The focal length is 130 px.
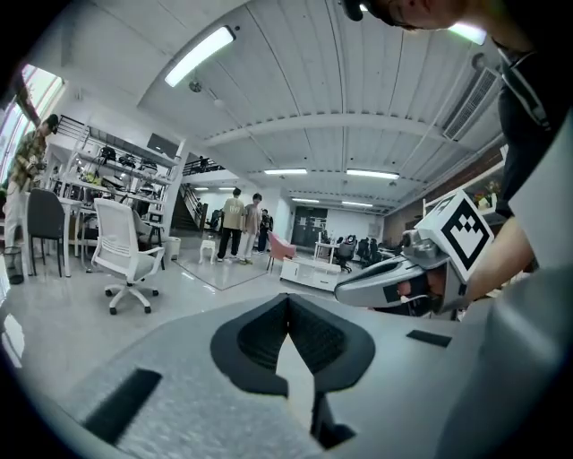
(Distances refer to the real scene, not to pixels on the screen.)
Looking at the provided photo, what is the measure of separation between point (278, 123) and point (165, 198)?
2.849m

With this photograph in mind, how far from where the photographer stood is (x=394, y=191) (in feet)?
12.931

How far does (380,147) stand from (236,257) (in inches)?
166.46

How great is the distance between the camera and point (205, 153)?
3.184 meters

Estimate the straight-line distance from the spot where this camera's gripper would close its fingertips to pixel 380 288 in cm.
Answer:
9.3

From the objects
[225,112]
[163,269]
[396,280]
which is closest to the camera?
[396,280]

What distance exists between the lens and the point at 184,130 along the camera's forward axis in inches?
93.33

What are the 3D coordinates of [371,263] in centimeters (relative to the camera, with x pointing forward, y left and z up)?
(398.1, -280.8, -120.0)

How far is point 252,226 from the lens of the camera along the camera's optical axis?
311.0 centimetres

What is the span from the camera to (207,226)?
19.466 ft

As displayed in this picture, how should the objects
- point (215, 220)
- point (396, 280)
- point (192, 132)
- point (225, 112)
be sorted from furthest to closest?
1. point (215, 220)
2. point (192, 132)
3. point (225, 112)
4. point (396, 280)

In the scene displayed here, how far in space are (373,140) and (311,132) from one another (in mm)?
1267

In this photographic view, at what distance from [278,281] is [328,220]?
4008 millimetres

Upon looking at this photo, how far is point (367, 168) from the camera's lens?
3152 millimetres

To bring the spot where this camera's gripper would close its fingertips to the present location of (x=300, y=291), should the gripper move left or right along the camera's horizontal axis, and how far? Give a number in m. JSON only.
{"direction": "right", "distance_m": 0.211}

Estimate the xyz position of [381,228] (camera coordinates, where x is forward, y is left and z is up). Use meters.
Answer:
(5.162, -4.143, -0.049)

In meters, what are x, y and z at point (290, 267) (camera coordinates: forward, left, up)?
(2.310, -0.071, -0.713)

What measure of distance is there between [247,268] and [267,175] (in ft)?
10.839

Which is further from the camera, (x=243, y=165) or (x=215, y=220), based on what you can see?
(x=215, y=220)

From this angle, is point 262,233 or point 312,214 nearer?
point 262,233

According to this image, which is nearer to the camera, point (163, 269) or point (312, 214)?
point (163, 269)

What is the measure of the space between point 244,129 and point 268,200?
311.8 centimetres

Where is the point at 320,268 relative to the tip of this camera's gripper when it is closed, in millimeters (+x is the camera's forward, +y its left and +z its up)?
(2034, -562, -634)

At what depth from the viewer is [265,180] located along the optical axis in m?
5.133

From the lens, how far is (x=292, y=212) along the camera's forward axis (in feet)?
19.437

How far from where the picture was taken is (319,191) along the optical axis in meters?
5.636

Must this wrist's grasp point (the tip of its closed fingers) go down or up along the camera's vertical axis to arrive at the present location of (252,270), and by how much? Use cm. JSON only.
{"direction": "down", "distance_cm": 84.2}
